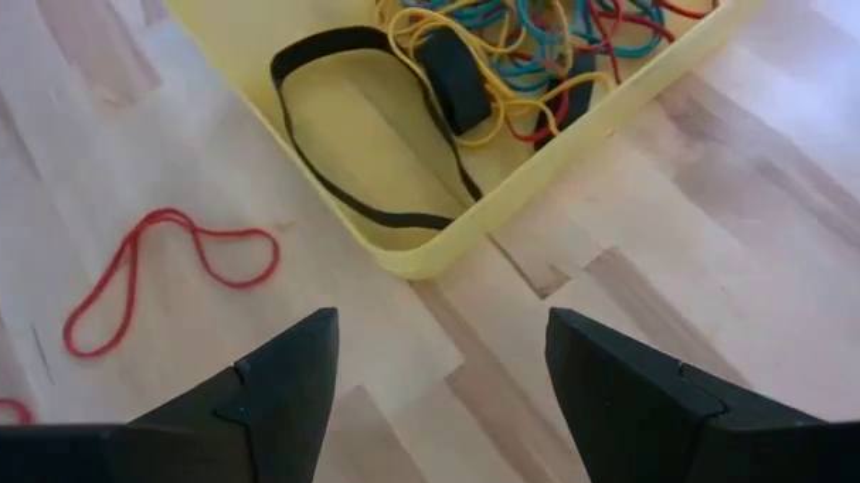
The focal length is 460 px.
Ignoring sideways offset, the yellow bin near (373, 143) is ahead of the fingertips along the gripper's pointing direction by 15.4 centimetres.
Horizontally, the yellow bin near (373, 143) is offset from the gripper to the left.
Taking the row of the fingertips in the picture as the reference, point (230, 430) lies below it.
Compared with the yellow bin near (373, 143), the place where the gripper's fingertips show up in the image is lower.
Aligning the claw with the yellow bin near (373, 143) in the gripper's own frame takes 2.9 centimetres to the left and 2.5 centimetres up.
